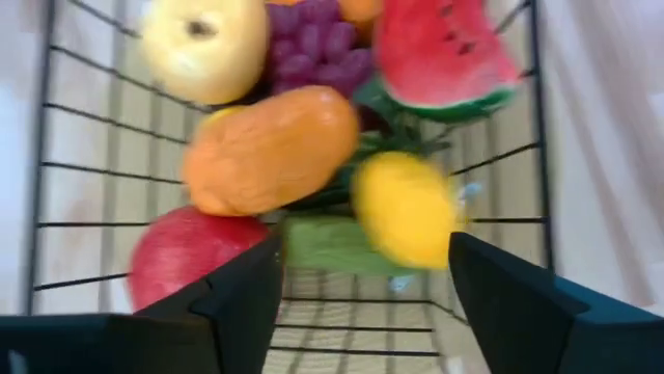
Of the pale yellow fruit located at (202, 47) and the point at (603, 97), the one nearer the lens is the pale yellow fruit located at (202, 47).
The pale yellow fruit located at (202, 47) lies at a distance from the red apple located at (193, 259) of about 11 centimetres.
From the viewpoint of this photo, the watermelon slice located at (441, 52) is 16 centimetres away.
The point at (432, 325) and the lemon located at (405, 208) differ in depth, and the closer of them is the lemon located at (405, 208).
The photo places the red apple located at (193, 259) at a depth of 17 centimetres.
